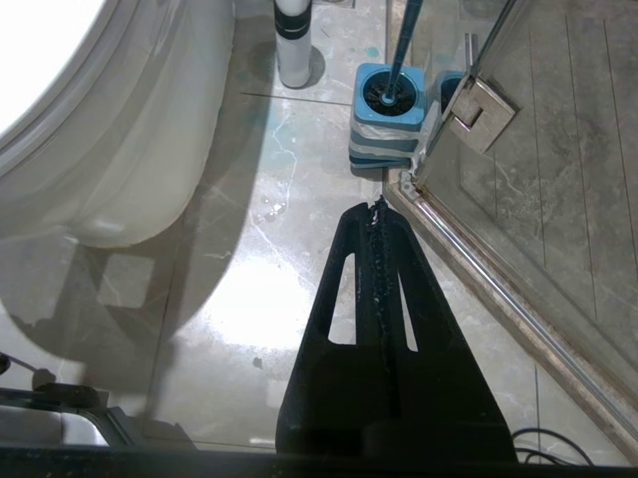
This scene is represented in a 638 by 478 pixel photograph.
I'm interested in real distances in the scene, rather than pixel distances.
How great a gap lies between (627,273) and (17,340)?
33.04 inches

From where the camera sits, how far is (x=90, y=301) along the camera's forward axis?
2.215 ft

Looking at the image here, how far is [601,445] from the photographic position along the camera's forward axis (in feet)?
1.964

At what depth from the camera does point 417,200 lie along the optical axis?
0.681 m

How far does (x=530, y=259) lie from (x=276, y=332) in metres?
0.378

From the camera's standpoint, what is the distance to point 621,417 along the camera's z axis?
0.575 m

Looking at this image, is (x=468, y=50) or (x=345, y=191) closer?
(x=468, y=50)

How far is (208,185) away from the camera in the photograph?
74.3 cm

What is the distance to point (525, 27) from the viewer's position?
0.398m

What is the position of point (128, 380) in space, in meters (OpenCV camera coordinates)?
(-0.277, 0.208, 0.637)

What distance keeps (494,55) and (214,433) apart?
0.598 metres

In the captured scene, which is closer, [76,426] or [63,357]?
[76,426]

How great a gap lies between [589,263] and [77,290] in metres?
0.731

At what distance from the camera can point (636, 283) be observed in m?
0.494

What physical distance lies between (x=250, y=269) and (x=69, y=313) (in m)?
0.283

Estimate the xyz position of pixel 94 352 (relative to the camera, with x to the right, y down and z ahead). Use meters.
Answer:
(-0.333, 0.170, 0.650)

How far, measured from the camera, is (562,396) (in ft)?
2.046

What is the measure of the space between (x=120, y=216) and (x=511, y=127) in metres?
0.514

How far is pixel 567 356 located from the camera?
1.985ft

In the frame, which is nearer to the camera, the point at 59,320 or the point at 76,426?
the point at 76,426

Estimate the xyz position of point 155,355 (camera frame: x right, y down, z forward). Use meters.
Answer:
(-0.243, 0.175, 0.650)
